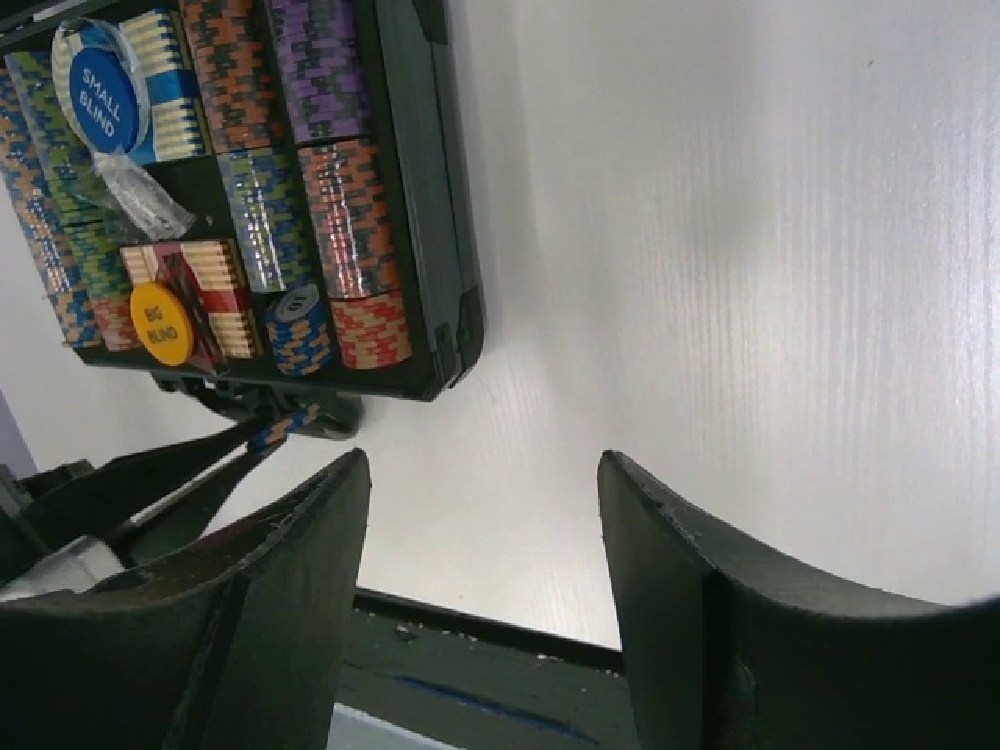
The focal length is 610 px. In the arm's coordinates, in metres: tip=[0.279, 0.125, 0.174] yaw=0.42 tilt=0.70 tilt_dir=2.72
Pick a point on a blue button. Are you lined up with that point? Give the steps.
Blue button: at (103, 97)
Where the gripper would land, going straight down: (659, 314)
Gap right in the picture: about -0.263 m
Gap up in the picture: about 0.091 m
Picture right, in the arm's axes = (cos(yaw), sin(yaw)) = (cos(0.42), sin(0.42)) = (0.913, 0.408)
Picture up, in the arm's axes = (-sin(yaw), cos(yaw)) = (-0.408, 0.913)
Move = gap right * picture right + gap up * picture up = -0.263 * (0.913, 0.408) + 0.091 * (-0.408, 0.913) = (-0.277, -0.024) m
New position = tip + move = (0.279, 0.125) + (-0.277, -0.024) = (0.002, 0.101) m
Distance to move = sqrt((-0.277)^2 + (-0.024)^2) = 0.278 m
Lined up (within 0.02 m)? 0.278 >= 0.02, so no
